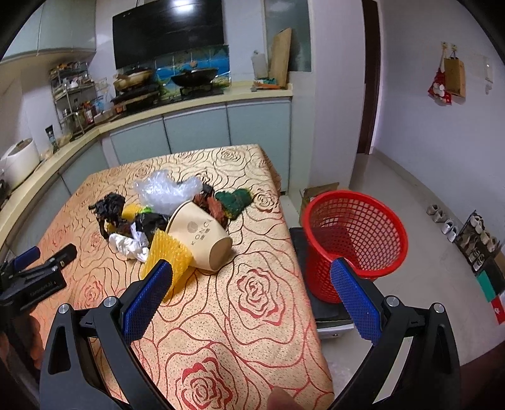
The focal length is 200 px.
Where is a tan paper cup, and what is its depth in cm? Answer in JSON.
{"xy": [209, 244], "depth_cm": 22.4}
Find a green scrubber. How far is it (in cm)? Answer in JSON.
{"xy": [235, 201], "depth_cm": 32.5}
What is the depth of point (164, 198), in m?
0.27
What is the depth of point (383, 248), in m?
0.33
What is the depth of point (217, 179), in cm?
42.7
